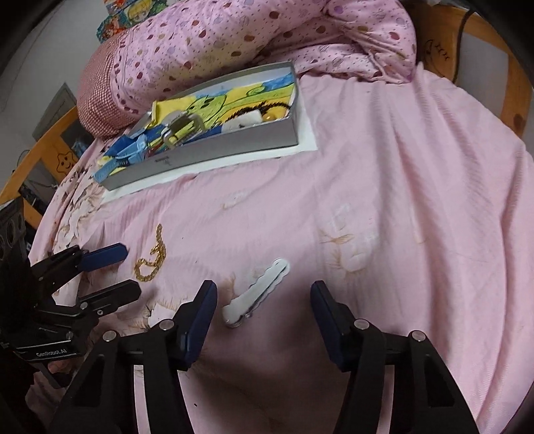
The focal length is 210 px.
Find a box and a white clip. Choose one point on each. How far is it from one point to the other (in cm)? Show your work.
Box: at (275, 134), depth: about 19.0 cm
White clip: at (242, 306), depth: about 12.6 cm
Gap across the image: about 14.9 cm
Depth gap = 19.0 - 12.6 = 6.4 cm
Total distance = sqrt(gap across the image^2 + depth gap^2) = sqrt(14.9^2 + 6.4^2) = 16.2 cm
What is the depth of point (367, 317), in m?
0.096
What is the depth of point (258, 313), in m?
0.121
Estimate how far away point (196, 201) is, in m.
0.197
